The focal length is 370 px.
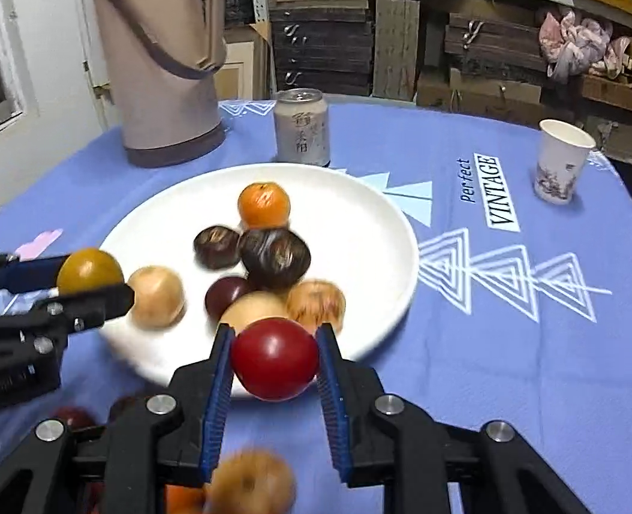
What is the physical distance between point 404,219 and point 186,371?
23.1 cm

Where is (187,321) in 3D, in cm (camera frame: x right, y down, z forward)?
(-9.2, 4.7, 25.1)

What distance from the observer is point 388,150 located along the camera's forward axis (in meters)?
0.471

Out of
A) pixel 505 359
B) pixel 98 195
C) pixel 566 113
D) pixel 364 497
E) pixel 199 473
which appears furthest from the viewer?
pixel 566 113

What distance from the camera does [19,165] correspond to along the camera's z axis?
101.9 cm

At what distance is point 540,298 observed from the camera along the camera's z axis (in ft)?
0.872

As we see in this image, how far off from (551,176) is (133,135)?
1.781 feet

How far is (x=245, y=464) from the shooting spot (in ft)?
0.515

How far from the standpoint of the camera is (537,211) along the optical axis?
0.359 meters

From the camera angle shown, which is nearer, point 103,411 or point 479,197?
point 103,411

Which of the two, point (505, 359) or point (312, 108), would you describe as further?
point (312, 108)

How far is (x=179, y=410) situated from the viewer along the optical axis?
0.073 meters

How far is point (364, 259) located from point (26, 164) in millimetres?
1398

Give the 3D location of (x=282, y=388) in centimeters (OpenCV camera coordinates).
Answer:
(-0.9, 3.9, 10.5)

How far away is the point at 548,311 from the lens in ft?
0.837

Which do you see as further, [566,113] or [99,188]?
[566,113]

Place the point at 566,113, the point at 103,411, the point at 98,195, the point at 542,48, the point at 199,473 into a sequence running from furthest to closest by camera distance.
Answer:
1. the point at 566,113
2. the point at 542,48
3. the point at 98,195
4. the point at 103,411
5. the point at 199,473

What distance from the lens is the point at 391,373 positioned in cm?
22.7

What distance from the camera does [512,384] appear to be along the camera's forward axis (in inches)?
8.32

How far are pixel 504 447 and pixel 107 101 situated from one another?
1735 mm

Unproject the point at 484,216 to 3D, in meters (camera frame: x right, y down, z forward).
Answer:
(0.178, -0.041, 0.356)

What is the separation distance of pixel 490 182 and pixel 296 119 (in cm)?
24.3

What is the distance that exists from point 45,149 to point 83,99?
269mm
